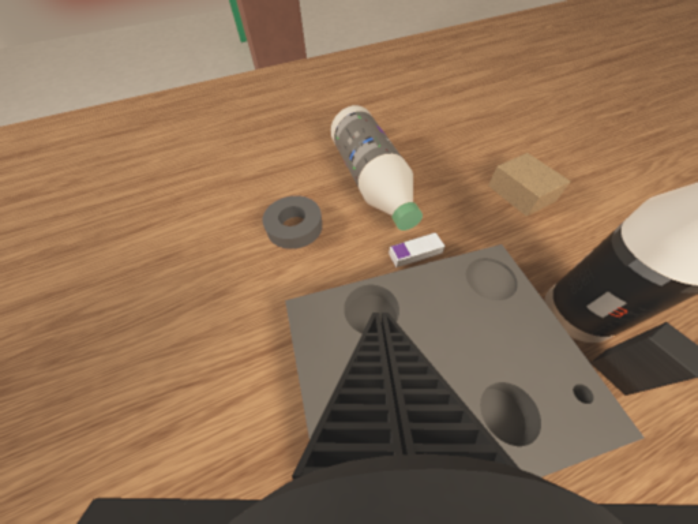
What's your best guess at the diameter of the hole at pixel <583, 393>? ~1.4 centimetres.
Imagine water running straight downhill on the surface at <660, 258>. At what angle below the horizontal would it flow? ~90 deg.
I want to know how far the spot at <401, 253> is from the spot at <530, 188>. ~17.1 centimetres.
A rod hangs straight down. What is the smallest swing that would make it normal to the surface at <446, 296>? ~0 deg.
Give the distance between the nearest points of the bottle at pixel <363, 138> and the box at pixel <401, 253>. ~1.3 centimetres.
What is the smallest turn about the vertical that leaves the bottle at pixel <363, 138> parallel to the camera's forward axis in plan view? ~16 deg.
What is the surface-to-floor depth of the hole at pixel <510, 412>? ~2.4 centimetres.
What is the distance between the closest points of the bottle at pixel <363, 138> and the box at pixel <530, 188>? ~10.8 centimetres.
